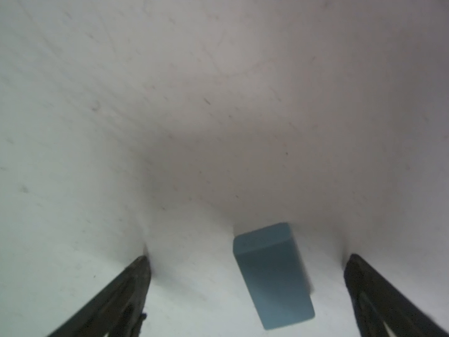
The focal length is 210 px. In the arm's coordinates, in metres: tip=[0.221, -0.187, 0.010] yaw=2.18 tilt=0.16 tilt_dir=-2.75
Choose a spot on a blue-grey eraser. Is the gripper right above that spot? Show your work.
Blue-grey eraser: pixel (271, 280)
Where the gripper would land: (249, 265)
Gap right in the image ≈ 0.009 m
Gap up in the image ≈ -0.001 m
Image right, in the arm's axes = (cos(yaw), sin(yaw)) = (cos(2.18), sin(2.18)) = (-0.572, 0.820)
Image up, in the arm's axes = (-sin(yaw), cos(yaw)) = (-0.820, -0.572)
Move = gap right × image right + gap up × image up = 0.009 × (-0.572, 0.820) + (-0.001) × (-0.820, -0.572) = (-0.004, 0.008) m
Goal = tip + move = (0.221, -0.187) + (-0.004, 0.008) = (0.217, -0.179) m
Length of the move = √((-0.004)² + 0.008²) = 0.009 m
Lined up (within 0.02 m)? 0.009 < 0.02, so yes
